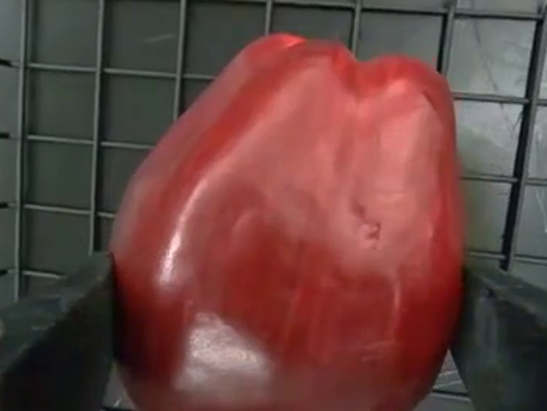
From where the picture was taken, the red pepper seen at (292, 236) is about 8 centimetres away.
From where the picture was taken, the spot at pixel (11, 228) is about 19 centimetres away.
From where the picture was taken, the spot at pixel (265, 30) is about 17 centimetres away.
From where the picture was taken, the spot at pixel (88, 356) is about 8 centimetres away.
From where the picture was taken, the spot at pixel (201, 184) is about 8 centimetres away.
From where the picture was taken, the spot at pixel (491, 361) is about 9 centimetres away.
